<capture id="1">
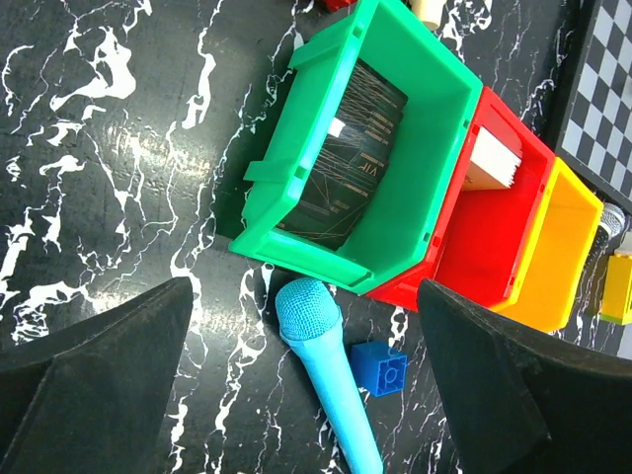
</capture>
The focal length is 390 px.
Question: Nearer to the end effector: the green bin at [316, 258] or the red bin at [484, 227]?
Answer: the green bin

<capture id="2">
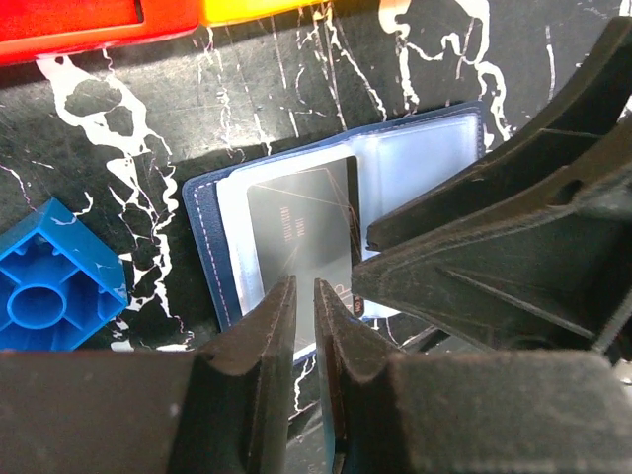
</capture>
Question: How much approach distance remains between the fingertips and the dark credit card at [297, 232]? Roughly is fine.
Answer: 3 cm

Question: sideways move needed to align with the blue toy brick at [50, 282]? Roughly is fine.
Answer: left 7 cm

